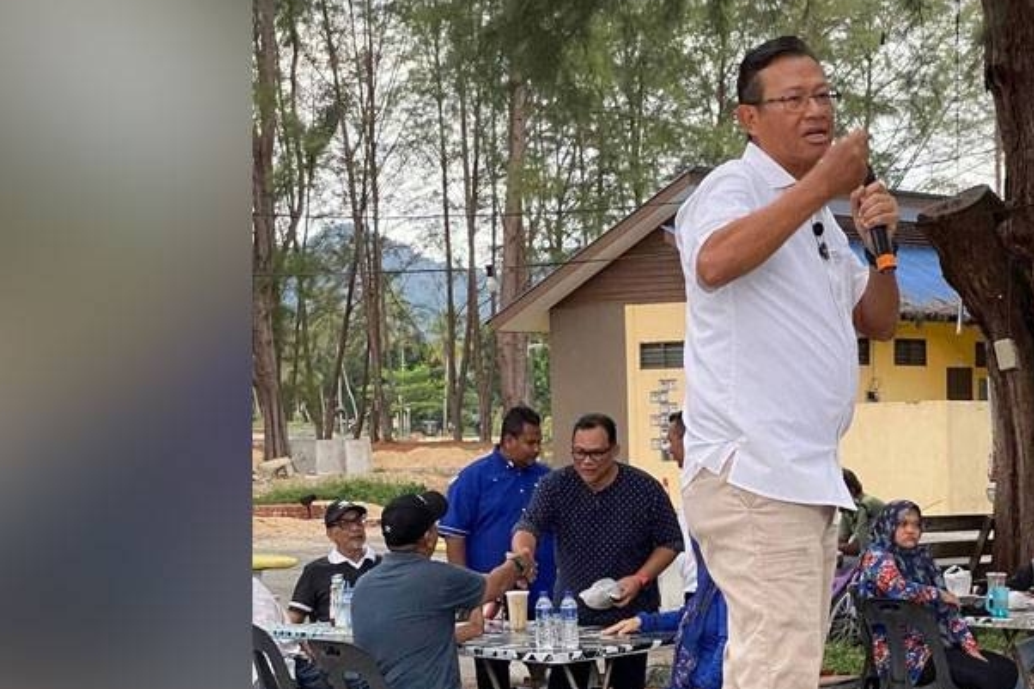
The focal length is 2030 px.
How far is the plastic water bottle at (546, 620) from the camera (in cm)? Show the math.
Opposite edges: (543, 595), (545, 651)
True span ~ 23.4 cm
Apparent span = sqrt((545 - 543)**2 + (651 - 595)**2) = 56 px
Depth = focal length * true span / apparent span = 2030 * 23.4 / 56 = 848.2 cm
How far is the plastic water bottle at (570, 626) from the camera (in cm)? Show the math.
Opposite edges: (569, 594), (568, 651)
True span ~ 23.7 cm
Apparent span = sqrt((569 - 568)**2 + (651 - 594)**2) = 57 px
Depth = focal length * true span / apparent span = 2030 * 23.7 / 57 = 844.1 cm
